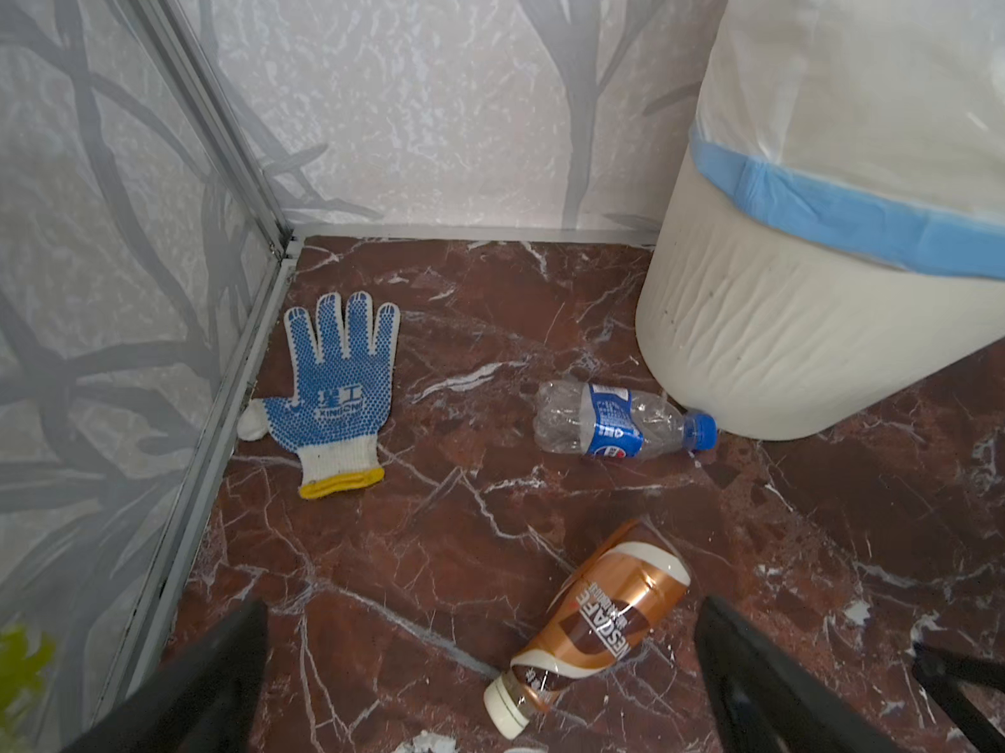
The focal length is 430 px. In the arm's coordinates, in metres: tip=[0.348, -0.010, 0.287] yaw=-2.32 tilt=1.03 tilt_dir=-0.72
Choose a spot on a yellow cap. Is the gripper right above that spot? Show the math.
Yellow cap: pixel (506, 717)
Where the gripper would land: (490, 658)
Offset right in the image ≈ 0.010 m
Offset up in the image ≈ -0.032 m
Image right, in the arm's axes = (cos(yaw), sin(yaw)) = (cos(-2.32), sin(-2.32)) = (-0.681, -0.732)
Image up, in the arm's axes = (-sin(yaw), cos(yaw)) = (0.732, -0.681)
Move = offset right · image right + offset up · image up = 0.010 · (-0.681, -0.732) + (-0.032) · (0.732, -0.681) = (-0.030, 0.014) m
Goal = tip + move = (0.348, -0.010) + (-0.030, 0.014) = (0.318, 0.004) m
Length of the move = √((-0.030)² + 0.014²) = 0.033 m
Lined up (within 0.02 m)? 0.033 ≥ 0.02, so no
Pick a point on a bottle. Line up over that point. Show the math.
Bottle: pixel (596, 420)
Where the gripper would land: (490, 658)
Offset right in the image ≈ 0.091 m
Offset up in the image ≈ 0.158 m
Image right, in the arm's axes = (cos(yaw), sin(yaw)) = (cos(-2.32), sin(-2.32)) = (-0.681, -0.732)
Image up, in the arm's axes = (-sin(yaw), cos(yaw)) = (0.732, -0.681)
Move = offset right · image right + offset up · image up = 0.091 · (-0.681, -0.732) + 0.158 · (0.732, -0.681) = (0.054, -0.174) m
Goal = tip + move = (0.348, -0.010) + (0.054, -0.174) = (0.402, -0.184) m
Length of the move = √(0.054² + (-0.174)²) = 0.182 m
Lined up before the move (within 0.02 m)? 0.182 ≥ 0.02, so no
